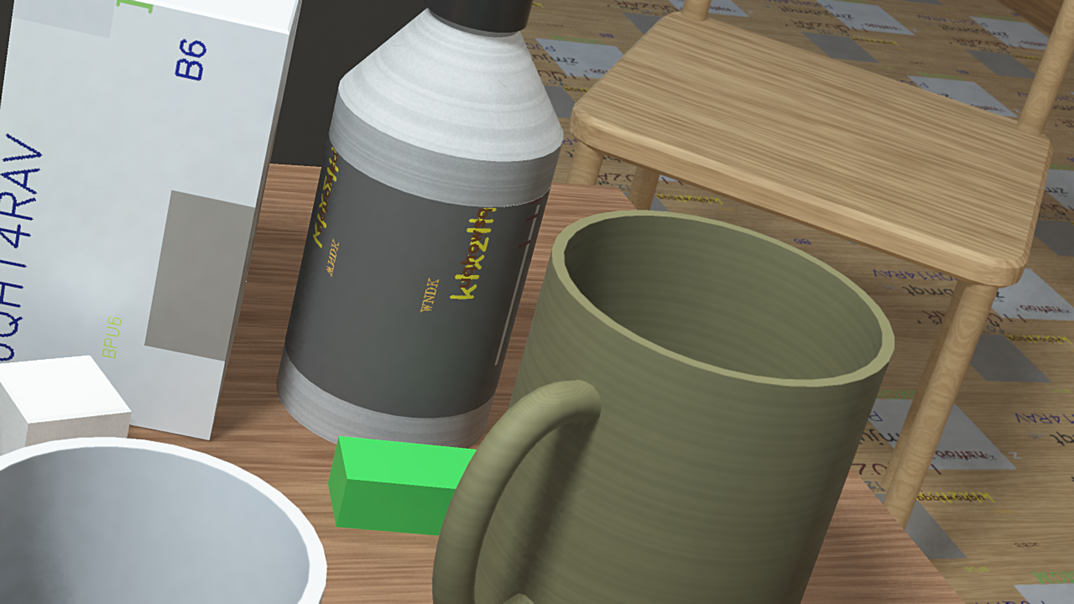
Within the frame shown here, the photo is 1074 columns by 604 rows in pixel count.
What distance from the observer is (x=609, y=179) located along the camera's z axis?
9.627 ft

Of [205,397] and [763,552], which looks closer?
[763,552]

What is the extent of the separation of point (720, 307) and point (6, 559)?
0.726 feet

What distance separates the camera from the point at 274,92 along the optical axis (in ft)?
1.73

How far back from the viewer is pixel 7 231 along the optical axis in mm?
545

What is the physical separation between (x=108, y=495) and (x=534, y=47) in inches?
118.86

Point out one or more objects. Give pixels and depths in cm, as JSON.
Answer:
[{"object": "bottle", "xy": [422, 231], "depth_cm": 55.8}]

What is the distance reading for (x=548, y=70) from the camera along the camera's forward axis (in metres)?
3.28

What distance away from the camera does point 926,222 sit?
5.942ft

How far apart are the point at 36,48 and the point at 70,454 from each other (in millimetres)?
180

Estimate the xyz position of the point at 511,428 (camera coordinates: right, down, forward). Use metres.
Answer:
(-0.006, 0.028, 0.447)

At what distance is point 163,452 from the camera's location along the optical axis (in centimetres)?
38.0

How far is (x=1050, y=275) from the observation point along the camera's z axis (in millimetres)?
3020

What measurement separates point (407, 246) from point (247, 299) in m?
0.12

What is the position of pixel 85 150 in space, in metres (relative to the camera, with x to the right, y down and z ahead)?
(-0.121, -0.040, 0.534)

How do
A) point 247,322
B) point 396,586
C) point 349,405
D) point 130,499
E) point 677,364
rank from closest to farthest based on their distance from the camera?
point 130,499
point 677,364
point 396,586
point 349,405
point 247,322

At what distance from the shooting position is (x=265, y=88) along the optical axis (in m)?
0.53

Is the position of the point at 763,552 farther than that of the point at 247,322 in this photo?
No
